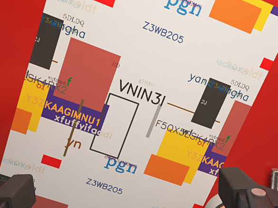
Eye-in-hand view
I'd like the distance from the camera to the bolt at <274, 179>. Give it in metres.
approx. 0.240 m
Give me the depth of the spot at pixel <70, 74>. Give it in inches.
approx. 8.9 in
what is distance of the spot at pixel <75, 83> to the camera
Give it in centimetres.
approx. 22.8 cm
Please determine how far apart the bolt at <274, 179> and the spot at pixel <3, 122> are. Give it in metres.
approx. 0.272 m
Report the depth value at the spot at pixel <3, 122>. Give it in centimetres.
approx. 23.7 cm
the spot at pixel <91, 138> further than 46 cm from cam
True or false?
false
